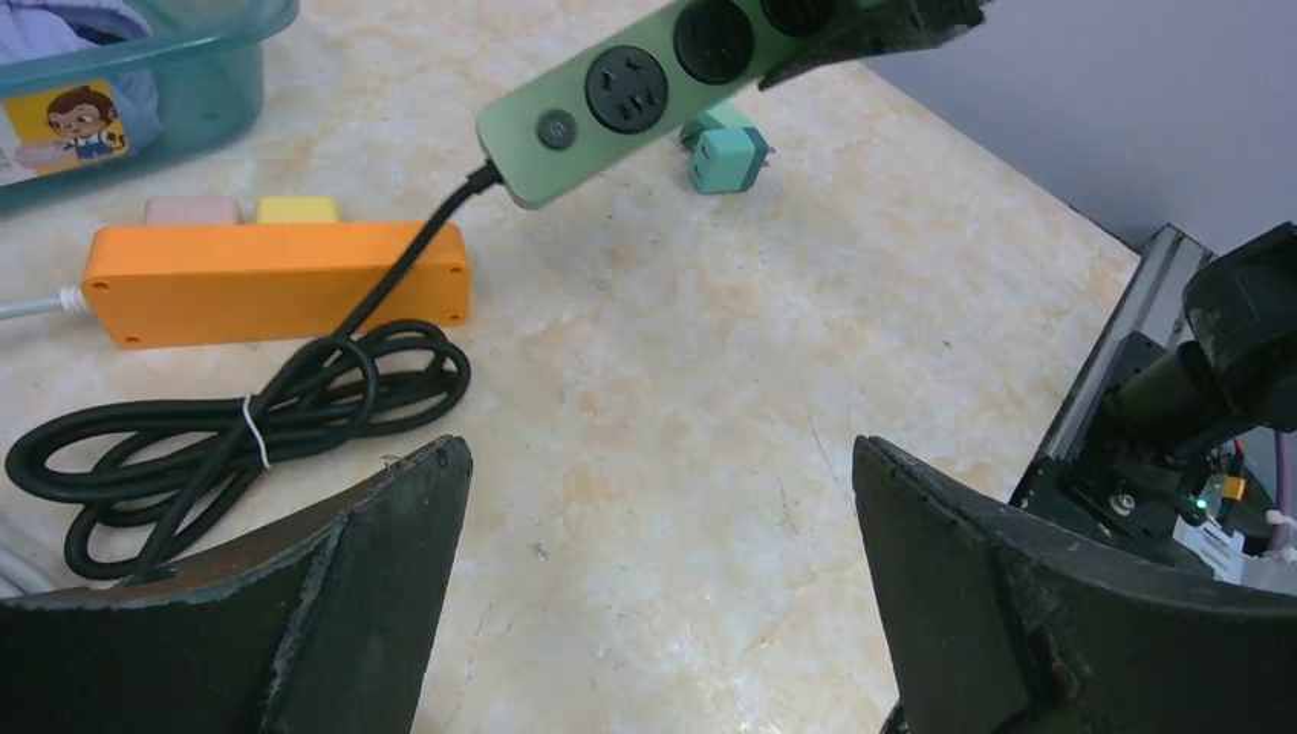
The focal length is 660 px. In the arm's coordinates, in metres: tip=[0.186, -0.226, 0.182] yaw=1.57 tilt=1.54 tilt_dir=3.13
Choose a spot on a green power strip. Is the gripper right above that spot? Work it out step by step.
Green power strip: at (623, 92)
Going straight down, the gripper lands at: (567, 655)
Offset right in the picture ≈ -0.011 m, after correcting for the viewing angle (in raw pixels, the point is right of the landing spot)
Offset up in the picture ≈ 0.187 m
Picture right, in the arm's axes = (cos(yaw), sin(yaw)) = (cos(1.57), sin(1.57)) = (0.001, 1.000)
Picture up, in the arm's axes = (-sin(yaw), cos(yaw)) = (-1.000, 0.001)
Move = offset right × picture right + offset up × picture up = -0.011 × (0.001, 1.000) + 0.187 × (-1.000, 0.001) = (-0.187, -0.011) m
Target = tip + move = (0.186, -0.226) + (-0.187, -0.011) = (-0.001, -0.237) m
Length of the move = √((-0.187)² + (-0.011)²) = 0.187 m
Lined up (within 0.02 m)? 0.187 ≥ 0.02, so no
